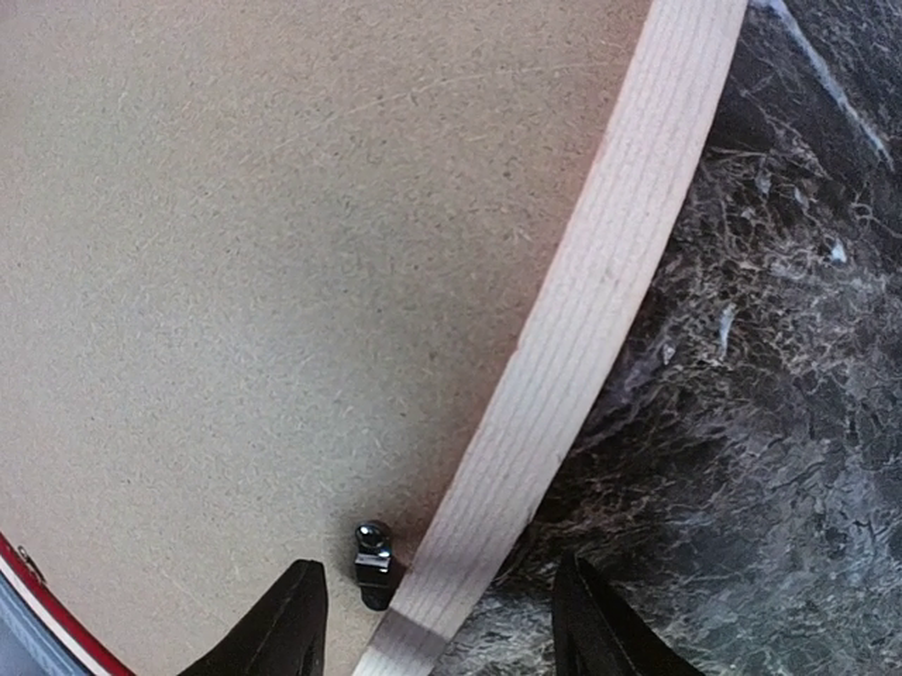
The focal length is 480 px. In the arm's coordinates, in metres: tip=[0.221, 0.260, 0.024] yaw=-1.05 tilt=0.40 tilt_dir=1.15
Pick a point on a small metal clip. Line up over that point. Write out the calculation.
Small metal clip: at (377, 569)
Spot straight below the gripper: (440, 583)
Error right in the image ≈ -0.016 m
Error up in the image ≈ -0.002 m
Image right, in the arm's axes = (cos(yaw), sin(yaw)) = (cos(-1.05), sin(-1.05)) = (0.498, -0.867)
Image up, in the arm's axes = (-sin(yaw), cos(yaw)) = (0.867, 0.498)
Move = error right · image right + error up · image up = -0.016 · (0.498, -0.867) + (-0.002) · (0.867, 0.498) = (-0.010, 0.013) m
New position = tip + move = (0.221, 0.260) + (-0.010, 0.013) = (0.211, 0.273) m
Length of the move = √((-0.010)² + 0.013²) = 0.016 m
Already lined up (within 0.02 m)? 0.016 < 0.02, so yes
